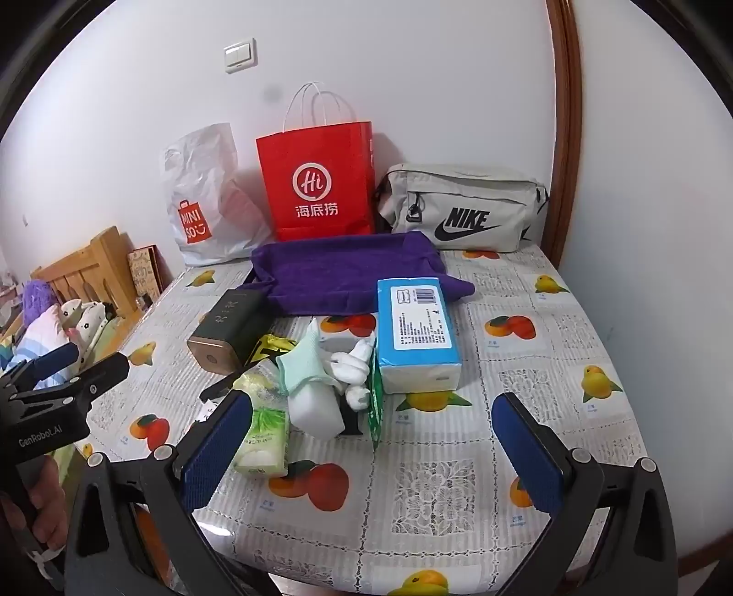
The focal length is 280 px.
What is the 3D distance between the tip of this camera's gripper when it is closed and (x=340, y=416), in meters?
0.163

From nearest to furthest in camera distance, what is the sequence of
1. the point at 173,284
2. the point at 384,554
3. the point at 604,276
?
the point at 384,554 < the point at 604,276 < the point at 173,284

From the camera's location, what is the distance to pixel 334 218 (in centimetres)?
58.6

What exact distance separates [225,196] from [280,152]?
14.7 cm

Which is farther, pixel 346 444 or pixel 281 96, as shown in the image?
pixel 281 96

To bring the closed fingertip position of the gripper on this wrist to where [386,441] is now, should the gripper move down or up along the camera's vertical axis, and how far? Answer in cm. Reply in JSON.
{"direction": "down", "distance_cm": 10.0}

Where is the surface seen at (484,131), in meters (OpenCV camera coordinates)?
(0.269, -0.437, 0.542)

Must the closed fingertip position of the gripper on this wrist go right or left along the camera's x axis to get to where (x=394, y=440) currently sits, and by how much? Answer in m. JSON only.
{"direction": "right", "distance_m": 0.022}

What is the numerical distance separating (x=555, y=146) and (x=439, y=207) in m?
0.405

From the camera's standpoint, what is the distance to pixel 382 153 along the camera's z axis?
603 millimetres

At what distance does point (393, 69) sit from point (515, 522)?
0.808 metres

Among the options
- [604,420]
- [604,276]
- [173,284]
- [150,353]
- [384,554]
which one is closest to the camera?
[384,554]

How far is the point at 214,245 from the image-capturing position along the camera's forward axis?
21.99 inches

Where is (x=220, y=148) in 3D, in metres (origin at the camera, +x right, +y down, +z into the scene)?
(-0.314, -0.336, 0.448)

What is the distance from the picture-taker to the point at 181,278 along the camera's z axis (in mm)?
590

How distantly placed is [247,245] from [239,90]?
423mm

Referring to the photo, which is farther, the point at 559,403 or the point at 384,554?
the point at 559,403

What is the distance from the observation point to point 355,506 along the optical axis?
0.728ft

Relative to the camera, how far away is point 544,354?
346 mm

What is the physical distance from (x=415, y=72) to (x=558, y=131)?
1.266ft

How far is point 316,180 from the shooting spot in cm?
53.5

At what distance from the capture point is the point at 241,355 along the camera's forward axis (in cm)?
34.1

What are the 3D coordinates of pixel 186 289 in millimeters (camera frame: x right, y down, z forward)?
(-424, -53, 543)

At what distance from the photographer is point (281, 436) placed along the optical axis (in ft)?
0.858

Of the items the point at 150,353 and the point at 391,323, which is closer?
the point at 391,323

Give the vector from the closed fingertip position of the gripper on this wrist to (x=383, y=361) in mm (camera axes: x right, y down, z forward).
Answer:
(10, 15, 167)

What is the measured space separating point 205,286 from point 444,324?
1.660ft
